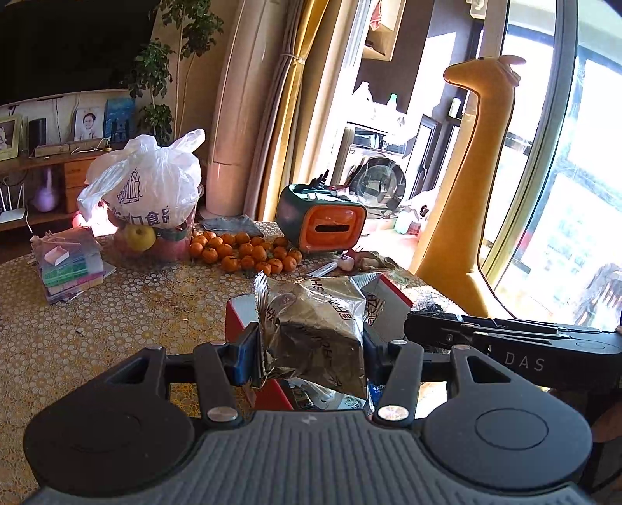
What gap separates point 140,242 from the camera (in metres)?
0.487

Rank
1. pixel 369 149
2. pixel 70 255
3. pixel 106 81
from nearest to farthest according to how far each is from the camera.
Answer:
pixel 70 255
pixel 106 81
pixel 369 149

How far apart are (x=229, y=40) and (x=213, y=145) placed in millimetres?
664

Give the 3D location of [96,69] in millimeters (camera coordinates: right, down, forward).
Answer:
(-1205, -1079, 1059)

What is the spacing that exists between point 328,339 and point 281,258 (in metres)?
0.543

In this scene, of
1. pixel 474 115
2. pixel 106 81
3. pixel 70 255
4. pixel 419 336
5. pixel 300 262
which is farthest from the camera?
pixel 106 81

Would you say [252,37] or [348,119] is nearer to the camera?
[252,37]

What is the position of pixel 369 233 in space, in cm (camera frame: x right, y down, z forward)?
(49.9, -20.5, 233.7)

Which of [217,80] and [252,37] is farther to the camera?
[217,80]

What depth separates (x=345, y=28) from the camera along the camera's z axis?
1234 millimetres

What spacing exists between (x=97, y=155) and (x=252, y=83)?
93.0cm

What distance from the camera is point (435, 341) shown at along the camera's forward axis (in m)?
0.156

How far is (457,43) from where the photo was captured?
179.0 centimetres

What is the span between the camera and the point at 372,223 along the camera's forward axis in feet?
7.517

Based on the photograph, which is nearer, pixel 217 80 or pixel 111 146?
pixel 111 146

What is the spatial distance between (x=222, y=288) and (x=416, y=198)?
2.432 meters

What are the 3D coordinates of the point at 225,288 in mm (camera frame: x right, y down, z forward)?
(-159, 57, 545)

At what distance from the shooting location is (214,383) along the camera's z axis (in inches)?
2.81

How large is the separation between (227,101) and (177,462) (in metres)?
1.749

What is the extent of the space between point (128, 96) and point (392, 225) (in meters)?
2.371

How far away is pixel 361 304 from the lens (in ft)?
0.476

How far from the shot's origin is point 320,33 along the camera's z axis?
1256mm

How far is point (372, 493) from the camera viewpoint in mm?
37
